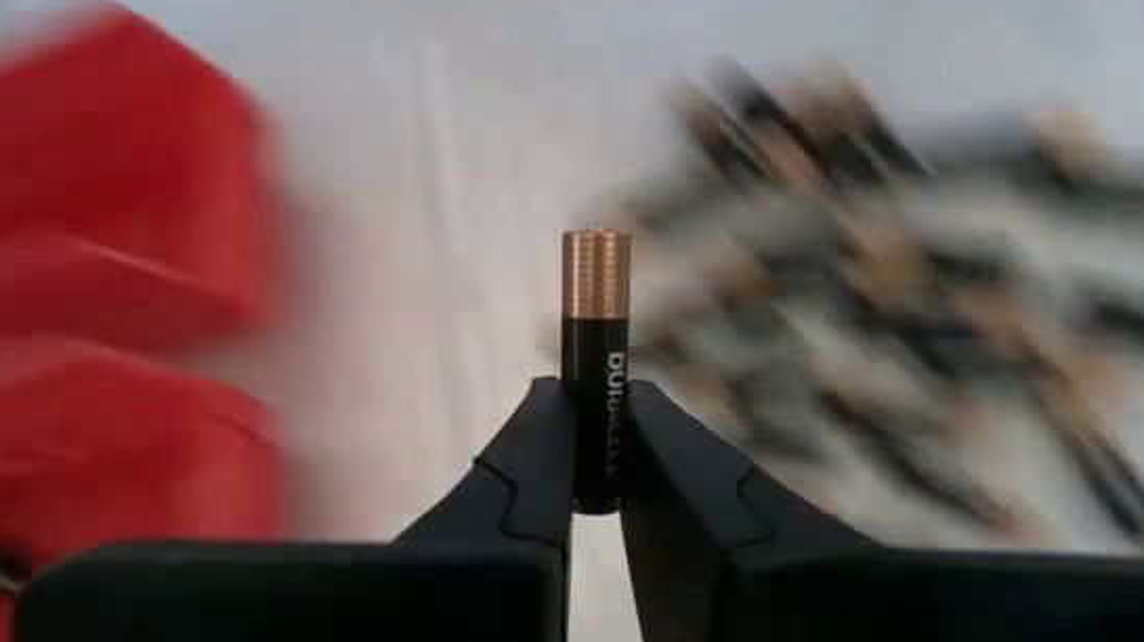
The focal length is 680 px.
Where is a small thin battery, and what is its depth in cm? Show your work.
Pixel: (597, 248)
Edge pixels: (591, 513), (597, 230)
Span in pixels = √((597 − 591)² + (513 − 230)²) = 283 px
Real span ≈ 4.0 cm
Depth = focal length × real span ÷ span in pixels = 680 × 4.0 ÷ 283 = 9.6 cm
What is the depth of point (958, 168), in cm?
22.4
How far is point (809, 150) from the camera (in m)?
0.242
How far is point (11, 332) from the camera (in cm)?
23.5
